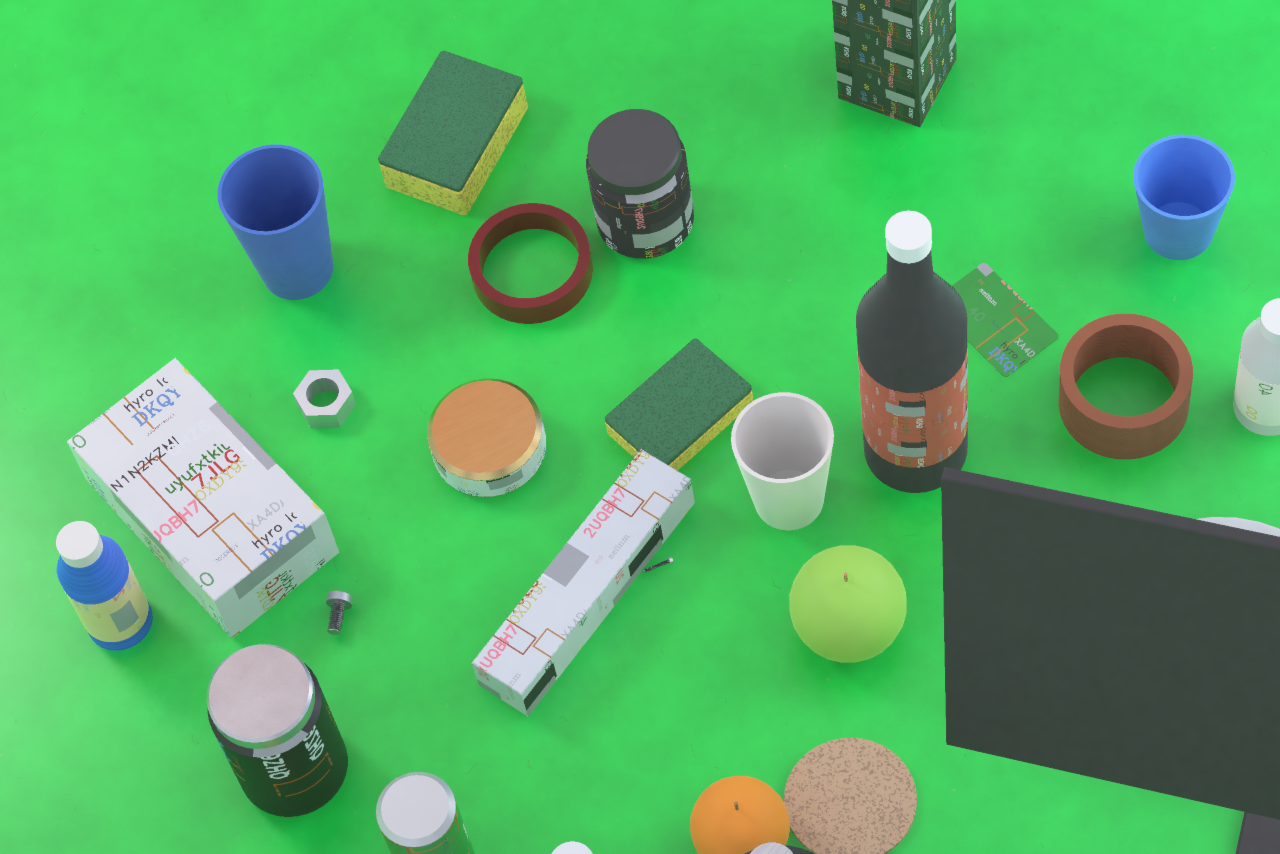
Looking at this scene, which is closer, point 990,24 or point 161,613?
point 161,613

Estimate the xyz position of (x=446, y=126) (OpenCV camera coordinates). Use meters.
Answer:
(-0.149, -0.231, 2.553)

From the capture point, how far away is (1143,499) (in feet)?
7.852

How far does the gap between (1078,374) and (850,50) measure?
1.001 ft

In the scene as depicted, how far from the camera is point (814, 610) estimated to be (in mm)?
2301

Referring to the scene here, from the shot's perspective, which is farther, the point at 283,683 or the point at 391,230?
the point at 391,230

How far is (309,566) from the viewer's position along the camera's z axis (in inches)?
94.98

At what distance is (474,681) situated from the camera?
93.37 inches

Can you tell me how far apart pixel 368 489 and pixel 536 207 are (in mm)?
257

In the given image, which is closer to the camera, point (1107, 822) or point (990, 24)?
point (1107, 822)

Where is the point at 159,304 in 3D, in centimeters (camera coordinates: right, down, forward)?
(-36.9, -9.4, 254.7)

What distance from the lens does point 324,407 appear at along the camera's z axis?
2.467 meters

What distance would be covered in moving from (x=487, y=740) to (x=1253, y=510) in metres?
0.573

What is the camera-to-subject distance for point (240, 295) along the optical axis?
2.544 metres

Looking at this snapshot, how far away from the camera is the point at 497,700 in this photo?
2363mm

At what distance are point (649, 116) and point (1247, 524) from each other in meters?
0.531

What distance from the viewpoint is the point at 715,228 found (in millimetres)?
2535
